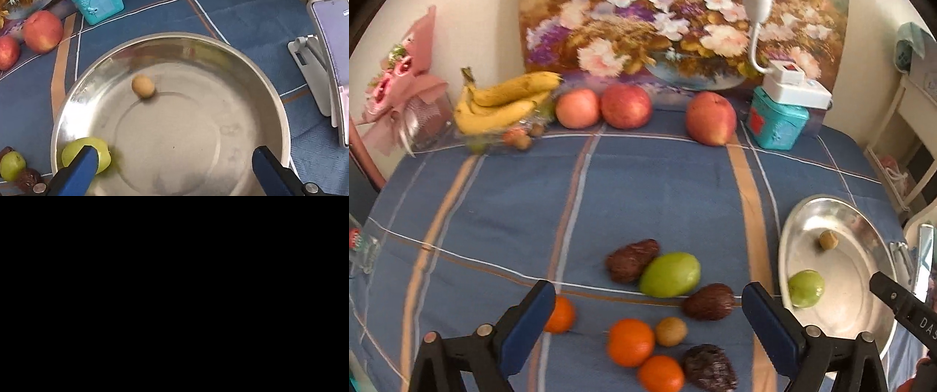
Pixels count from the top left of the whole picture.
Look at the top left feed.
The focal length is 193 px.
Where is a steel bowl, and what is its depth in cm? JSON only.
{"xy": [239, 56], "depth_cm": 18.0}
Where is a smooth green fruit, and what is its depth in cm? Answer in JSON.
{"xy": [102, 153], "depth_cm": 16.2}
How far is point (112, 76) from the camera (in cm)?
21.5
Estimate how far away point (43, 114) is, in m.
0.217
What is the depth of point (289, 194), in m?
0.062
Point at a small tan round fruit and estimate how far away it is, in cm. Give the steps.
Position in the image: (143, 86)
Endpoints: (133, 77), (152, 96)
Size in pixels = √((152 - 133)² + (96 - 77)²) = 27 px
Real size ≈ 2.9 cm
Depth = focal length · real size / size in pixels = 193 · 2.9 / 27 = 20.7 cm
